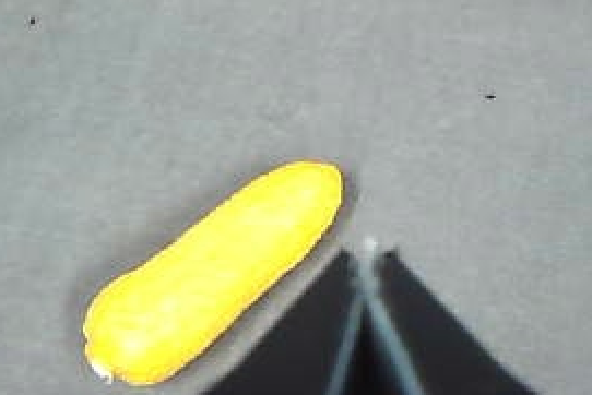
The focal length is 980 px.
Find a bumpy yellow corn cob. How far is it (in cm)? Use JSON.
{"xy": [210, 271], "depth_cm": 41.0}
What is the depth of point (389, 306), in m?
0.11
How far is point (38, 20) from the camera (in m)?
0.53
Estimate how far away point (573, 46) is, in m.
0.54
